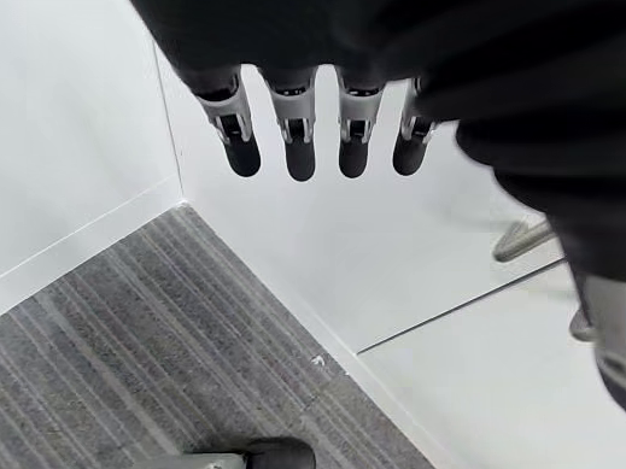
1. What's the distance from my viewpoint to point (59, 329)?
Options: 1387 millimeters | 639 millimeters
639 millimeters
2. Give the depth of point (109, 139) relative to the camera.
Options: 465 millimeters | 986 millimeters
465 millimeters
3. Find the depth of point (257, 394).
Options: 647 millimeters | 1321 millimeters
647 millimeters
